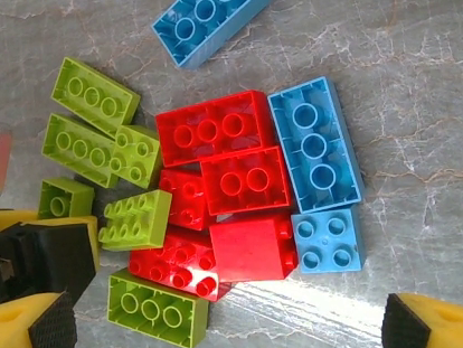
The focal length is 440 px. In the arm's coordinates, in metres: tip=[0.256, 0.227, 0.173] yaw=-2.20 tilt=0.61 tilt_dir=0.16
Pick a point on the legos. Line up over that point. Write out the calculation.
Legos: pixel (233, 187)
Going straight down, the gripper lands at: (353, 209)
Error right in the picture ≈ -0.065 m
Error up in the picture ≈ 0.008 m
Picture right, in the arm's axes = (cos(yaw), sin(yaw)) = (cos(-2.20), sin(-2.20)) = (-0.589, -0.808)
Picture up, in the arm's axes = (-sin(yaw), cos(yaw)) = (0.808, -0.589)
Move = error right × picture right + error up × picture up = -0.065 × (-0.589, -0.808) + 0.008 × (0.808, -0.589) = (0.045, 0.048) m
Target = tip + move = (0.256, 0.227) + (0.045, 0.048) = (0.301, 0.275) m
Distance to move = √(0.045² + 0.048²) = 0.066 m
Already lined up (within 0.02 m)? 0.066 ≥ 0.02, so no
